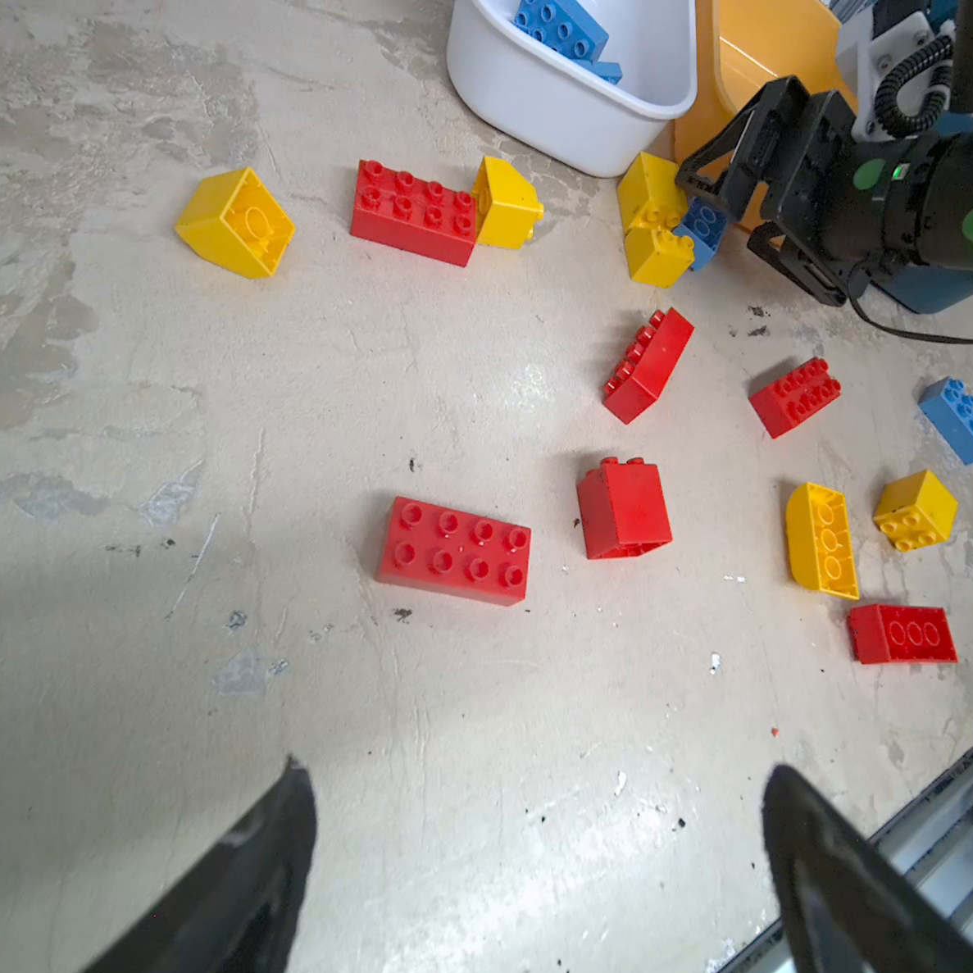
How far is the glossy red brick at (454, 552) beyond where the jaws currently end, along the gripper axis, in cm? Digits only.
13.8
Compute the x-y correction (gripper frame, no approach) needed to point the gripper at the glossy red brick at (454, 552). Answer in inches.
1.3 to the left, then 1.9 down
